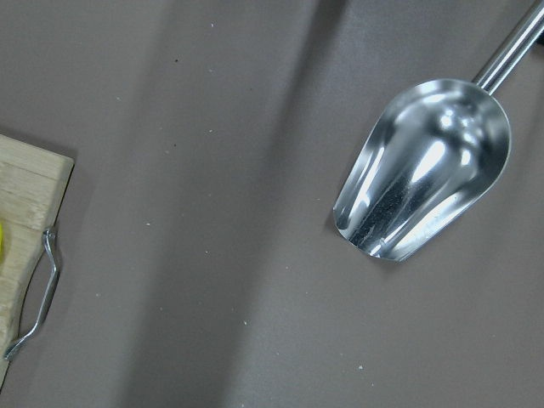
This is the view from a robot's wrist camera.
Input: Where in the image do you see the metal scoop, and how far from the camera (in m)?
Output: <425, 169>, 0.303 m
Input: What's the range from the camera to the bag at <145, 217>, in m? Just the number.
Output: no bag visible
